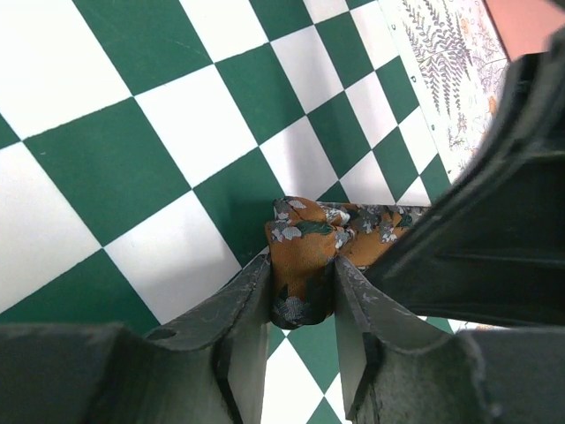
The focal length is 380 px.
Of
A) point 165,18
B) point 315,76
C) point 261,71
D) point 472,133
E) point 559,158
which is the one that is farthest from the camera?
point 472,133

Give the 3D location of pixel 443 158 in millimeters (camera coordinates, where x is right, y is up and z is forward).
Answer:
(121, 40, 277)

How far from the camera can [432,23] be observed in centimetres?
29.3

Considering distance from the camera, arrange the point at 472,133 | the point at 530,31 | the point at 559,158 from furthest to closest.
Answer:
1. the point at 530,31
2. the point at 472,133
3. the point at 559,158

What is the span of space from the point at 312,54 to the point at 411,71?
0.337 ft

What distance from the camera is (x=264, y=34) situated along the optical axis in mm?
175

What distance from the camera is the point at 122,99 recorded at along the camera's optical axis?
0.130m

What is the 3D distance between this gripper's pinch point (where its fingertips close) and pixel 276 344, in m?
0.038

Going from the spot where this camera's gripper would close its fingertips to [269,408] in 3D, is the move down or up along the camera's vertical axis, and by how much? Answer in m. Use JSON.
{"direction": "down", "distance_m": 0.059}

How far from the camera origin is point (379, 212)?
0.192m

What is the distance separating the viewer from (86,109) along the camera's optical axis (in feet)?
0.402

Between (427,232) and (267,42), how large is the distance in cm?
11.2

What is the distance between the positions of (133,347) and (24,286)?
0.088 meters

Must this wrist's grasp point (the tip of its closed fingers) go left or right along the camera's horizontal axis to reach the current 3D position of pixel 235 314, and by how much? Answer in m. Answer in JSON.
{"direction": "left", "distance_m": 0.018}

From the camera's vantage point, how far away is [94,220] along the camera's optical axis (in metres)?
0.120

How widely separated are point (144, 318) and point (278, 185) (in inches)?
3.02

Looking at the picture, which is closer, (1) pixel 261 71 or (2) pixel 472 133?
(1) pixel 261 71

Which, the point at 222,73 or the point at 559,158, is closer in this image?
the point at 559,158

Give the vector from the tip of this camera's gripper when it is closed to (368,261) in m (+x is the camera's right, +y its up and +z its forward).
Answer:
(0.035, -0.004, 0.037)

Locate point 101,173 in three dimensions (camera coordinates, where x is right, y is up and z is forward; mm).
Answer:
(-57, 12, 123)

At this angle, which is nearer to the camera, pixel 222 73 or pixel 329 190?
pixel 222 73

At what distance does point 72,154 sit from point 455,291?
13.8cm

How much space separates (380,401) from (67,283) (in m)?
0.097

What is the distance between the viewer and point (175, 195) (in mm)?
138

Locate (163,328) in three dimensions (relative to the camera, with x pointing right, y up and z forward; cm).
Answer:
(-2.4, -2.4, 8.0)

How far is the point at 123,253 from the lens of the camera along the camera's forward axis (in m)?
0.124

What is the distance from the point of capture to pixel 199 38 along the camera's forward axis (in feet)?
0.499
